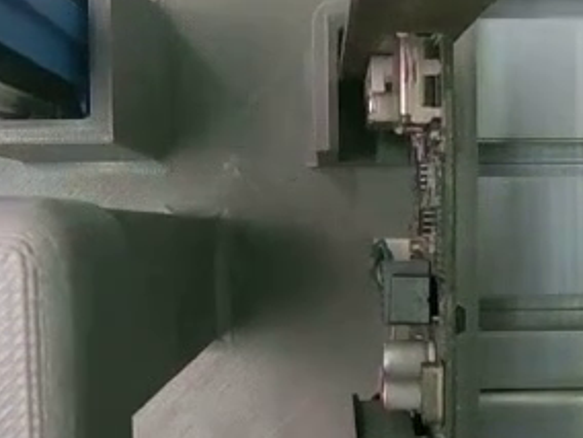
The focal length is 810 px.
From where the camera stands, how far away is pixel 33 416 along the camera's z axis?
0.062 m

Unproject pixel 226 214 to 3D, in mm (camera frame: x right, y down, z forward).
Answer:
(-16, -1, 202)

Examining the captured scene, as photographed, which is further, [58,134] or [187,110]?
[187,110]

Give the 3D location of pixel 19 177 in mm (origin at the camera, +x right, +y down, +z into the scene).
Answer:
(-66, -10, 205)

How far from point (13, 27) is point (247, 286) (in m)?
0.087

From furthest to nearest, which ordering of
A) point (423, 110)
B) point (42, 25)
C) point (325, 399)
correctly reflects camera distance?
point (325, 399) → point (42, 25) → point (423, 110)

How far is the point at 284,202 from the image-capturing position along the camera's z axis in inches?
7.91

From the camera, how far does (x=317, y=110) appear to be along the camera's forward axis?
0.533 ft

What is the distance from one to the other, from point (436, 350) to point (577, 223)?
0.089 meters

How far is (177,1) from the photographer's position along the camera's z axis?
20.5 centimetres

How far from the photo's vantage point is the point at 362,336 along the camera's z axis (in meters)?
0.200

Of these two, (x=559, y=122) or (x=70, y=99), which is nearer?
(x=70, y=99)

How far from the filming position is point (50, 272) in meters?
0.062

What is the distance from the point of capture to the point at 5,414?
0.201 feet

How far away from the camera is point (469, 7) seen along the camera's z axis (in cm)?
10.1

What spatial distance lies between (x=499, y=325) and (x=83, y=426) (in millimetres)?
156

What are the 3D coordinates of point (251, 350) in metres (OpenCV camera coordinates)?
(-0.010, 0.033, 0.201)

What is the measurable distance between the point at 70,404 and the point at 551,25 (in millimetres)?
174

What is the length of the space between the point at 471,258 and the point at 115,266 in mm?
137

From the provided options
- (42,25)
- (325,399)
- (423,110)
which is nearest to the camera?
(423,110)

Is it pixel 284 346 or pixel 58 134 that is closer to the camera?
pixel 58 134

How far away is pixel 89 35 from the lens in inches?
6.56

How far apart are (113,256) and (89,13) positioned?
10.5 cm
